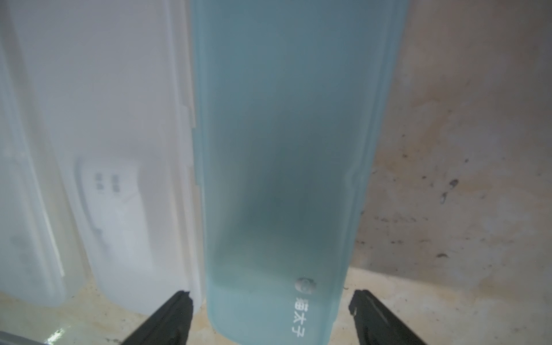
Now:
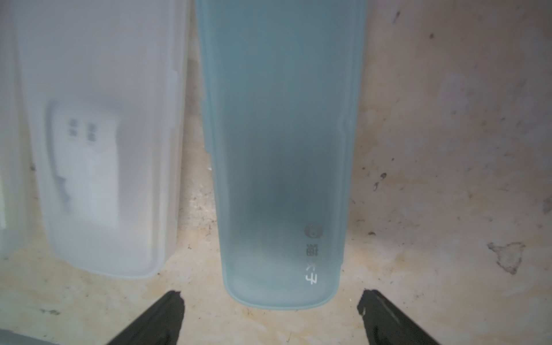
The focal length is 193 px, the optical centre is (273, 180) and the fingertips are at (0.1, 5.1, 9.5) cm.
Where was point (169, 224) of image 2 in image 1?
[200, 263]
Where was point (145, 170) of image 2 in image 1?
[170, 212]
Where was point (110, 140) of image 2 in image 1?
[133, 189]
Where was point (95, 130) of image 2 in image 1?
[118, 181]
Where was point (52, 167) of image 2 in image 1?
[89, 220]
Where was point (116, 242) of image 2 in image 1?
[154, 284]
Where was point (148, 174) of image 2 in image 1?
[173, 216]
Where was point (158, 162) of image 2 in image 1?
[182, 202]
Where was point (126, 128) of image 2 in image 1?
[146, 173]
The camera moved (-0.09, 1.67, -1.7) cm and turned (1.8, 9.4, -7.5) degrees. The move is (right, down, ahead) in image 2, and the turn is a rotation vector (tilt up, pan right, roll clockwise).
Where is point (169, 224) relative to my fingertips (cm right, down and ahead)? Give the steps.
In image 1: (200, 263)
Lens distortion: small
With the camera's turn undone = (200, 263) rotated by (-1.8, -9.4, 7.5) degrees = (148, 264)
Disparity in y = 264 - 224 = 40 px
Pixels from centre = 264 - 180 = 84 px
Depth = (focal length · move down - pixels from centre · move ahead) / disparity = (193 · 1.67 - 84 · (-1.7)) / 40 = (322.31 - (-142.8)) / 40 = 465.11 / 40 = 11.6 cm
Right of the camera ≈ -6.2 cm
Down from the camera ≈ 2.5 cm
From the fingertips = (right, down, depth) - fingertips = (-6.2, 2.5, 11.6) - (0.1, 5.1, 9.5) = (-6.3, -2.6, 2.1) cm
Would closing now pinch that exact spot? no
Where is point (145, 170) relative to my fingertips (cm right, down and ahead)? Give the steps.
In image 1: (170, 212)
Lens distortion: small, but non-square pixels can throw off triangulation
Estimated depth ≈ 11.2 cm
Right of the camera = (x - centre x) · depth / focal length = (145 - 273) · 11.2 / 193 = -7.4 cm
Down from the camera = (y - centre y) · depth / focal length = (170 - 180) · 11.2 / 193 = -0.6 cm
From the fingertips = (right, down, depth) - fingertips = (-7.4, -0.6, 11.2) - (0.1, 5.1, 9.5) = (-7.5, -5.7, 1.7) cm
Would closing now pinch that exact spot? no
